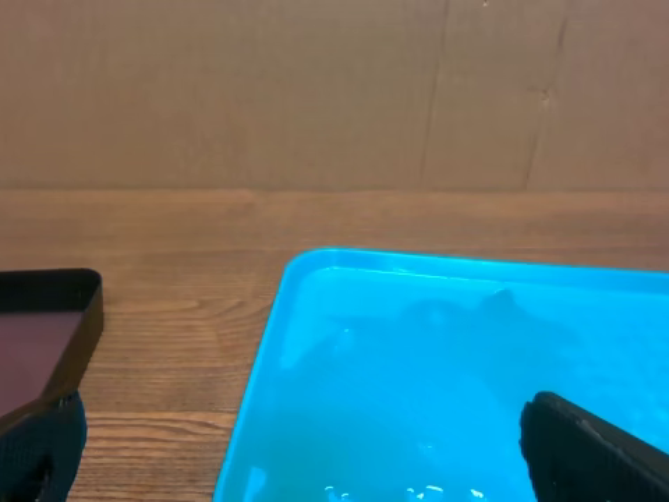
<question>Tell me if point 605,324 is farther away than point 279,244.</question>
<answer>No.</answer>
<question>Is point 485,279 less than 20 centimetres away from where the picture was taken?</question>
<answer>No.</answer>
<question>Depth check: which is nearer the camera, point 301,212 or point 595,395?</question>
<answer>point 595,395</answer>
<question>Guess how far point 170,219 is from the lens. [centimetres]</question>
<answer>52.9</answer>
